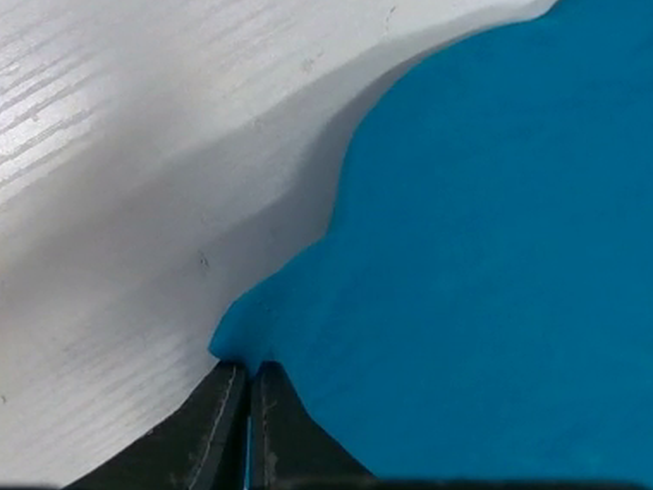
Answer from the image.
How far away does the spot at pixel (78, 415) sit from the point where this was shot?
The estimated depth of the spot at pixel (78, 415) from the camera is 0.187 m.
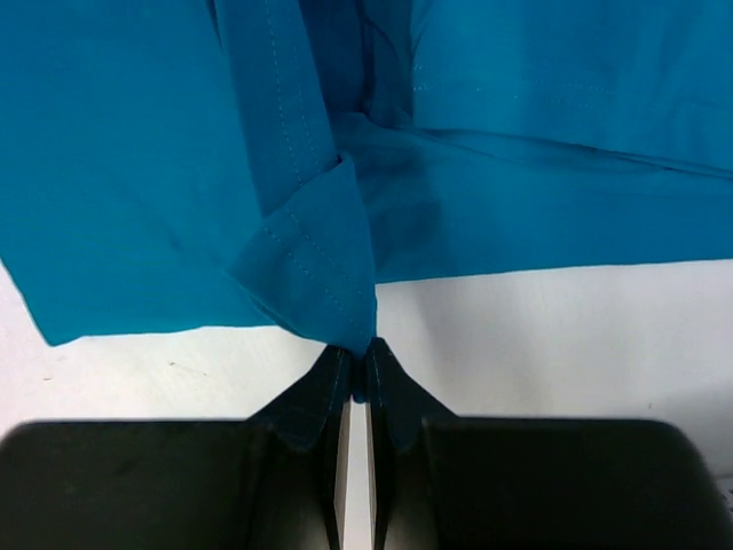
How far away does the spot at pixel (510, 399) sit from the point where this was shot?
The estimated depth of the spot at pixel (510, 399) from the camera is 0.251 m.
